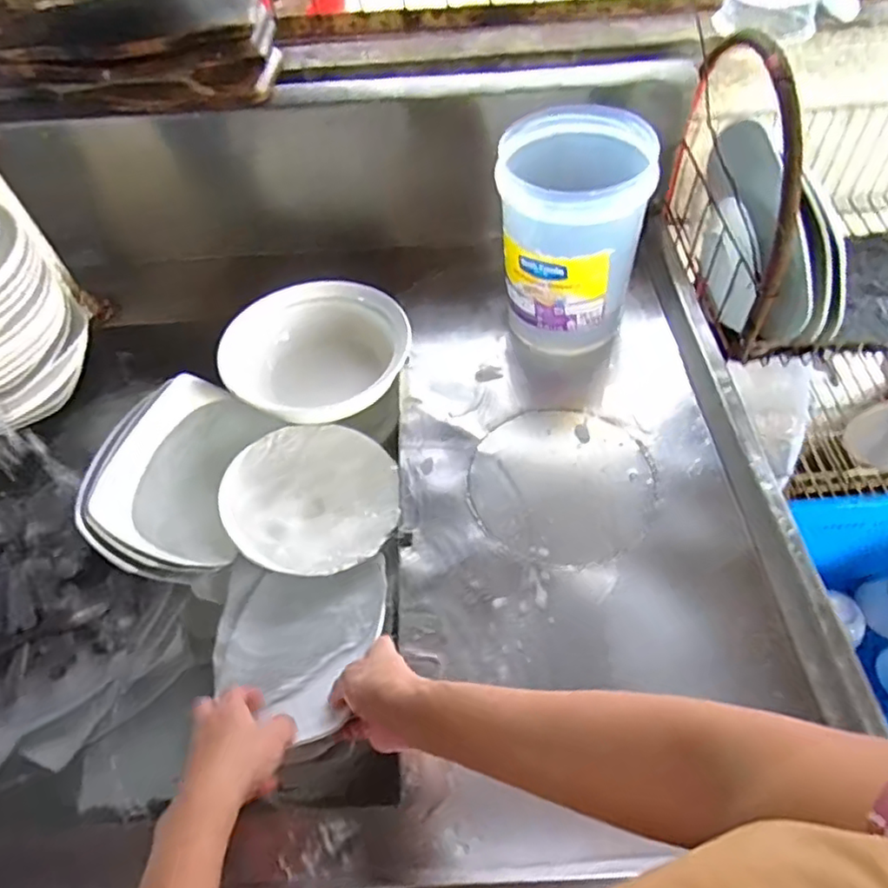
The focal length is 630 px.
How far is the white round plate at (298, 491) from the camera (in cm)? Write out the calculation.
Edges: (218, 500), (400, 500)
Real span ~ 20.4 cm
Span in pixels = 400 - 218 = 182 px
Distance = focal length * real span / span in pixels = 630 * 20.4 / 182 = 70.6 cm
